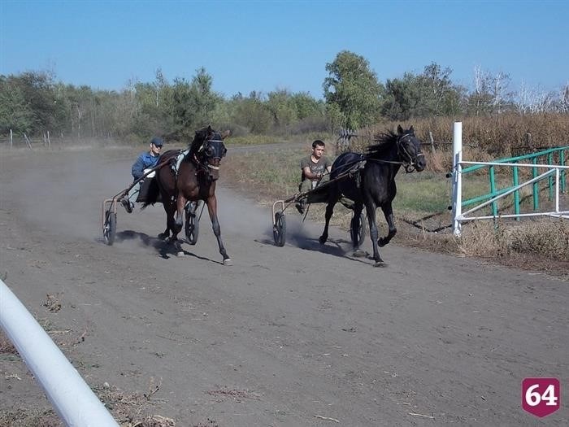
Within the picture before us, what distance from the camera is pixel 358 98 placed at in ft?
164

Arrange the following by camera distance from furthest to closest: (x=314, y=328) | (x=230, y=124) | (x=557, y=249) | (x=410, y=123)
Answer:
(x=230, y=124)
(x=410, y=123)
(x=557, y=249)
(x=314, y=328)

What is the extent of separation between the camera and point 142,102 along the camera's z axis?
65188 mm

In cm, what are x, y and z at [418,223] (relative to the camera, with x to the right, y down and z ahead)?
(267, 19, 1496)

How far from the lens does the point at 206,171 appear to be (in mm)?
11016

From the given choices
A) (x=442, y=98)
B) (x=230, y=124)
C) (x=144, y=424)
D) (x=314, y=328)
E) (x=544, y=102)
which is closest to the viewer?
(x=144, y=424)

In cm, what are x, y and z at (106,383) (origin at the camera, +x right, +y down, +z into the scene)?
(-128, 122, 539)

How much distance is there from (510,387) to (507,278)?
4.61 metres

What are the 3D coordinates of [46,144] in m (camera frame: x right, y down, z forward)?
(-16.00, -4.65, 50.44)

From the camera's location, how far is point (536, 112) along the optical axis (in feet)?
85.7

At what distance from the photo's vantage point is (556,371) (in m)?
5.83

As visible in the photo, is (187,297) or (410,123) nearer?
(187,297)

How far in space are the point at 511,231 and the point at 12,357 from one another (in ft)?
26.5

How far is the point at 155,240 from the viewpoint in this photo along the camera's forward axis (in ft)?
46.0

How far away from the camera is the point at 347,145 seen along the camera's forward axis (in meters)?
33.5

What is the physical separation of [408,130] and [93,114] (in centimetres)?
5196

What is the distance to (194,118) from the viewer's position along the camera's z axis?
5281cm

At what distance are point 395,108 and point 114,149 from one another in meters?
19.3

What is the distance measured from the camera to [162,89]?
64.6 m

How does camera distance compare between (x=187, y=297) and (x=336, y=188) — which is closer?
(x=187, y=297)

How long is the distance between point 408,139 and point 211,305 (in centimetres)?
415

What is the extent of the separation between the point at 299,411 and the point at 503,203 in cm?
1245

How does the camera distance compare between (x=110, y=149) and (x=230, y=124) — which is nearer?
(x=110, y=149)
